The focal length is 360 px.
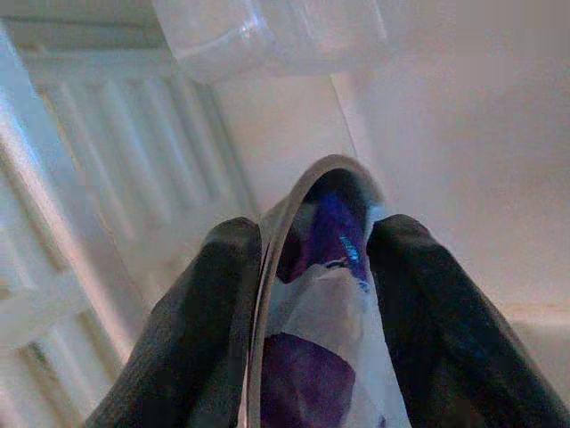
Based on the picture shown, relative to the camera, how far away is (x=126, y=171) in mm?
253

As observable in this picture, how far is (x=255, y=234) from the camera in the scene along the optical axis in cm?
8.4

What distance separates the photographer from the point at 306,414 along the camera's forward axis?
0.106m

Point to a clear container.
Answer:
[268, 30]

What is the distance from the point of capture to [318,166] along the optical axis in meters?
0.110

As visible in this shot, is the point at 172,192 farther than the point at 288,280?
Yes

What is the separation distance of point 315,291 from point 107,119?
20.4cm

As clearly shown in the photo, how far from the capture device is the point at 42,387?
197 mm

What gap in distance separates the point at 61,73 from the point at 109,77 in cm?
3.1

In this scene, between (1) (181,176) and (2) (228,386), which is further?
(1) (181,176)

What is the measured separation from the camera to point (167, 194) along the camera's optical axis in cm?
27.5

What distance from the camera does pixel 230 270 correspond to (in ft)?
0.227

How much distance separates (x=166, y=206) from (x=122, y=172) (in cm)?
4.0

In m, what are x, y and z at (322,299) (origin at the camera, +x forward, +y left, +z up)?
(0.116, -0.013, -0.029)

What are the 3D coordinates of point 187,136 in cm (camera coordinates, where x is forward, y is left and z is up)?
(29.4, 7.8, 6.0)

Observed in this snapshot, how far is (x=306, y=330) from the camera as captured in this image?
0.359 feet

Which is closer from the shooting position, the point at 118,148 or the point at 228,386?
the point at 228,386
